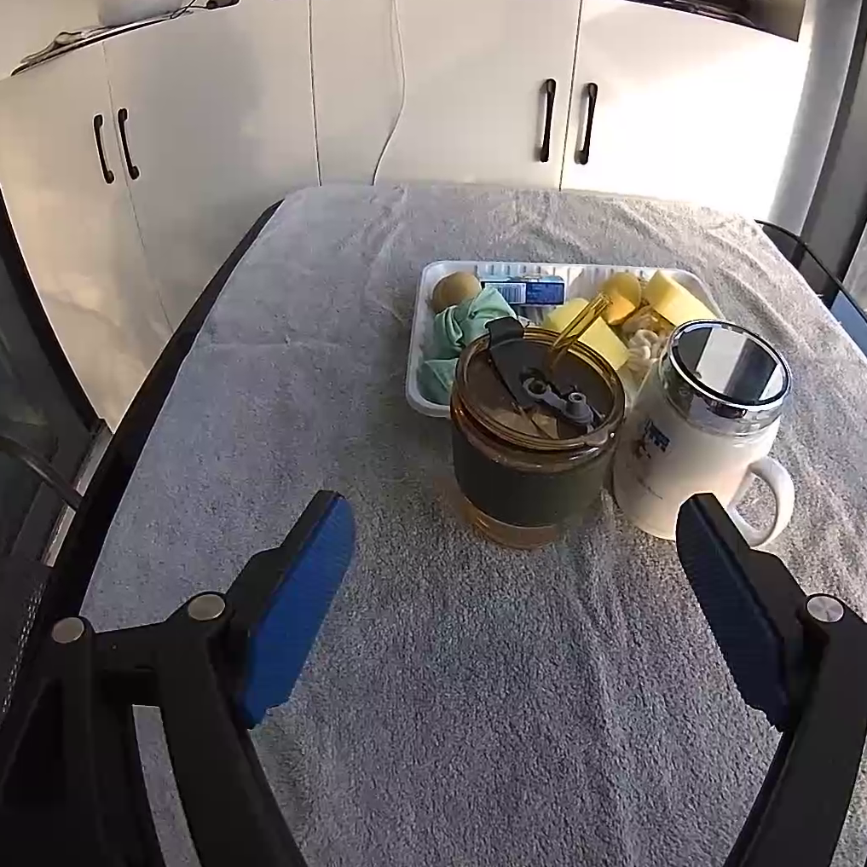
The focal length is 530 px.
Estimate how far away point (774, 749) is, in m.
0.204
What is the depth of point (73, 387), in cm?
101.3
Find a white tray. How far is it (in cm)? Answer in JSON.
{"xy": [580, 278], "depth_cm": 50.2}
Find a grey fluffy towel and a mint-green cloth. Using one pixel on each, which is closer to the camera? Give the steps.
Grey fluffy towel: at (505, 736), depth: about 21.7 cm
Mint-green cloth: at (466, 320), depth: about 36.5 cm
Compare the depths: 21.7 < 36.5
Closer: grey fluffy towel
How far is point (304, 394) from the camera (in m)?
0.387
